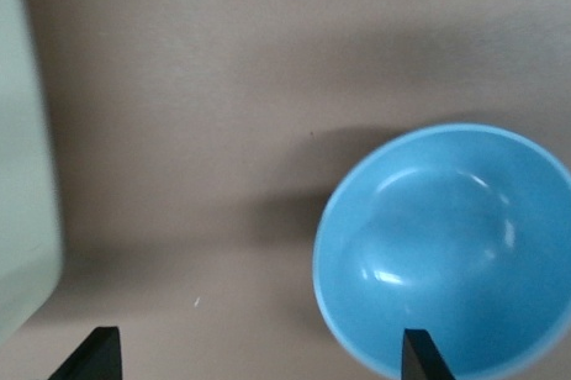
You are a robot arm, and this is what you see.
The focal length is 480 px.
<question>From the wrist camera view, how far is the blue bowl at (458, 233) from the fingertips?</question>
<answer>about 15.2 cm</answer>
